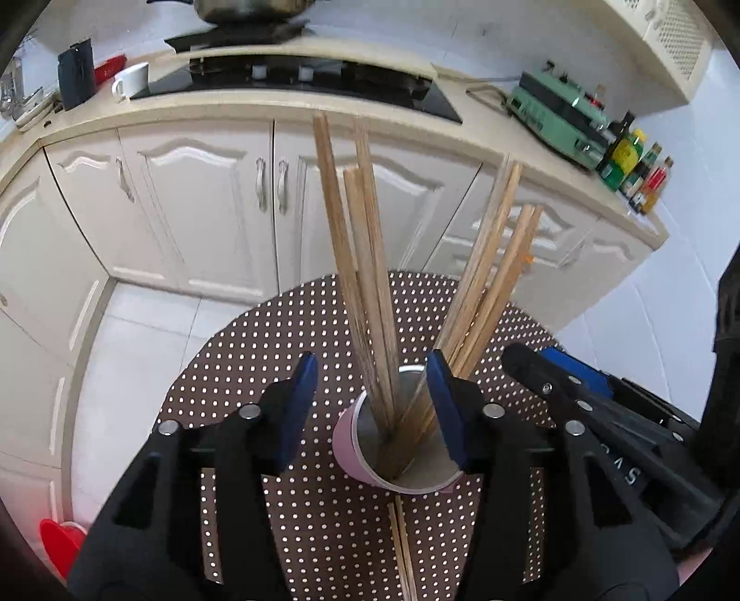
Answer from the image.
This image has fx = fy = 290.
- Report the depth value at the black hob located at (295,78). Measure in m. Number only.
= 0.443
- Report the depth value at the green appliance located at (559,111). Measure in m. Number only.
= 0.488
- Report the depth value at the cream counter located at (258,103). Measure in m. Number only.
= 0.376
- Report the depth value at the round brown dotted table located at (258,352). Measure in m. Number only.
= 0.251
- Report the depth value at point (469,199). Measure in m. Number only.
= 0.555
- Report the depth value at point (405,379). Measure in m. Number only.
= 0.165
